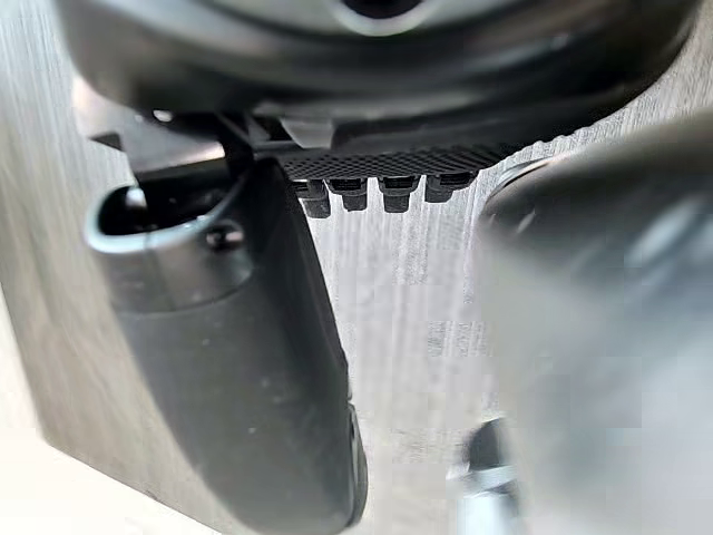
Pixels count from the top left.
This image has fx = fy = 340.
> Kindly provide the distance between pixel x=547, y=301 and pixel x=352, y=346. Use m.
0.618 m
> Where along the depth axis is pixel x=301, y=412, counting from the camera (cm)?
6.5 cm
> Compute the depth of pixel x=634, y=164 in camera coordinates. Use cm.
14.5 cm
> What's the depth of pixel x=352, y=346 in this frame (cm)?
75.7 cm
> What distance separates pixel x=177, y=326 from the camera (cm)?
5.1 cm
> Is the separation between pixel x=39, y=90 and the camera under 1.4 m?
yes
